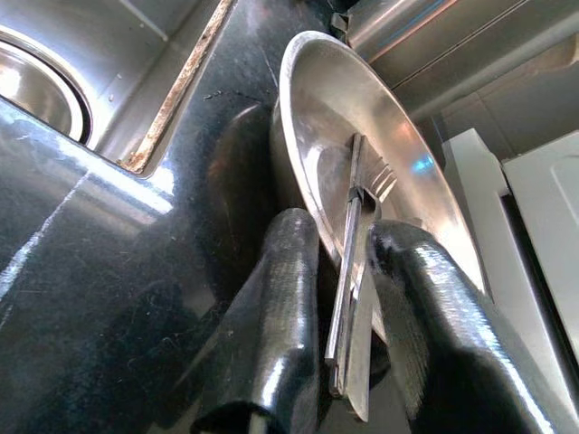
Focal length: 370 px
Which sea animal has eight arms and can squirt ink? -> An octopus has eight arms and can squirt ink.
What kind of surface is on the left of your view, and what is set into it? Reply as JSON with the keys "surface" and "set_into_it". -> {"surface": "glossy black countertop", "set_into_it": "stainless steel sink"}
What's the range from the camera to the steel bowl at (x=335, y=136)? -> 0.234 meters
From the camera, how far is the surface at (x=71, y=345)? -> 0.087 meters
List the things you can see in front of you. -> I can see a metal bowl, a fork and other metal cutlery, a sink, a dark countertop and some white and metallic surfaces on the right.
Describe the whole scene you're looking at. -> My two dark gripper fingers reach over a glossy black counter, with metal cutlery between them. A shiny metal bowl sits tilted in view just beyond the fingertips. A stainless steel sink is at the upper left, and there are white and metallic surfaces on the right.
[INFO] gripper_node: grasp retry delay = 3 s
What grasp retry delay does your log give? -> 3 s
